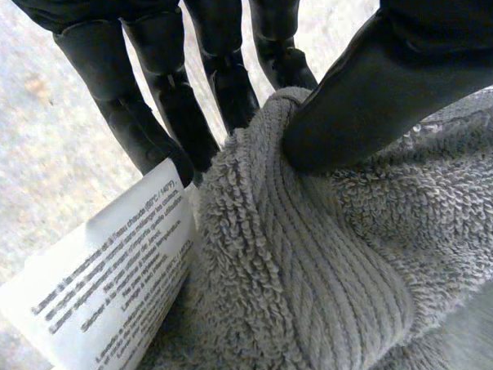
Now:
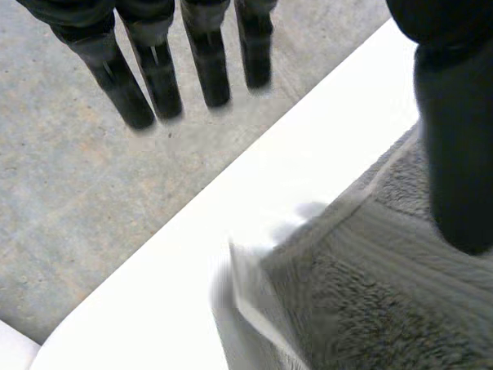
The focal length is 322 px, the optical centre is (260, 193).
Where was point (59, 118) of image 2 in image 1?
[77, 203]
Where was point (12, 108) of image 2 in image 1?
[42, 193]
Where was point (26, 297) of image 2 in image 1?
[16, 352]
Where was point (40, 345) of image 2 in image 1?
out of view
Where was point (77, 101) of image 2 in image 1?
[95, 191]
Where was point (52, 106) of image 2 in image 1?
[74, 193]
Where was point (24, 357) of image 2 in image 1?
out of view
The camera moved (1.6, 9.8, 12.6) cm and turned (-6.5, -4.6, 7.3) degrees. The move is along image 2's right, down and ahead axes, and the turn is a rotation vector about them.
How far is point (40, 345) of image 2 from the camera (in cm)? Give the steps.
Match in image 1: out of view, so can't triangulate
Depth ≈ 48.4 cm
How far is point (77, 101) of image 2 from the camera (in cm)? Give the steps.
Match in image 1: (95, 191)
Lens distortion: small
Corrected for the turn = (95, 191) rotated by (6.5, 4.6, -7.3) degrees = (125, 174)
Disparity in y = 174 - 101 = 73 px
Pixels from centre = 174 - 193 = -19 px
Depth = (focal length * move down - pixels from centre * move ahead) / disparity = (322 * 9.8 - (-19) * 12.6) / 73 = (3155.6 - (-239.4)) / 73 = 3395 / 73 = 46.5 cm
